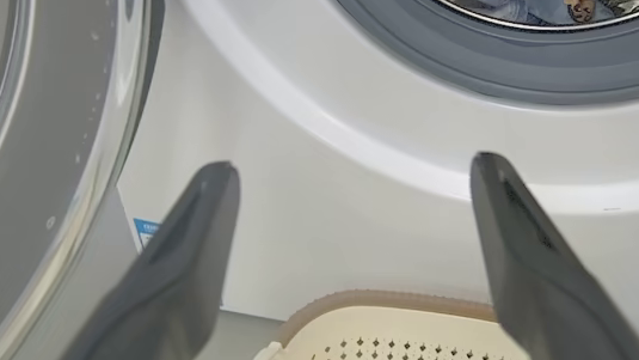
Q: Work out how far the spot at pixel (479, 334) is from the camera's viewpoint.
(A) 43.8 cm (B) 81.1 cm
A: A
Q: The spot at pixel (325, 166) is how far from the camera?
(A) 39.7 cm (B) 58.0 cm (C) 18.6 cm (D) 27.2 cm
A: A
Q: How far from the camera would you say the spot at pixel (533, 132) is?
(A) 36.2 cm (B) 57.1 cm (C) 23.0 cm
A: A
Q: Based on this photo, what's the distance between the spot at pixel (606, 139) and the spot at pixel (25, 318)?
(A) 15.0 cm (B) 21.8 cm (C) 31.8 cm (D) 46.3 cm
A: C
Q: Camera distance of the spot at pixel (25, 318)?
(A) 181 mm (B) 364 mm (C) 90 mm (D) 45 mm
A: A
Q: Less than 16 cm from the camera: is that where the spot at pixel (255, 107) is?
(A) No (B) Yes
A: A
